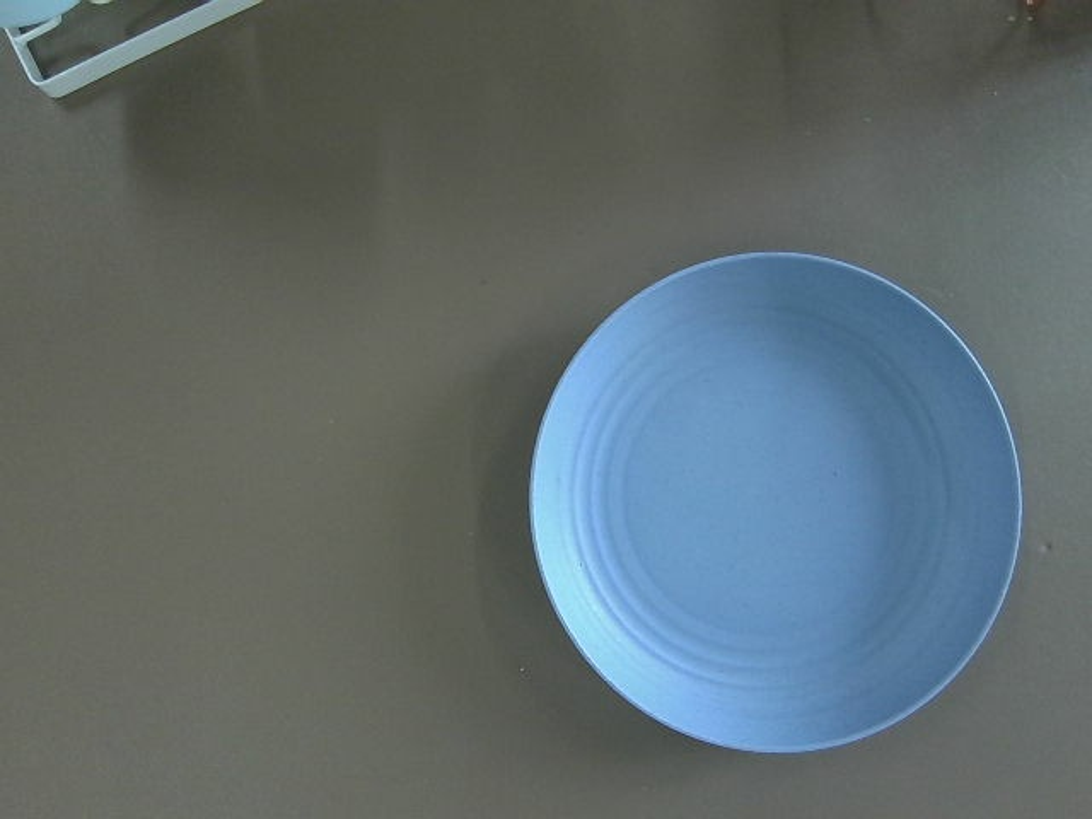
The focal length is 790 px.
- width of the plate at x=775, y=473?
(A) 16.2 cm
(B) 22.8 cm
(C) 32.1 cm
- B
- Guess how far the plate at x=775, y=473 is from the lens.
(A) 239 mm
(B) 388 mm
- B
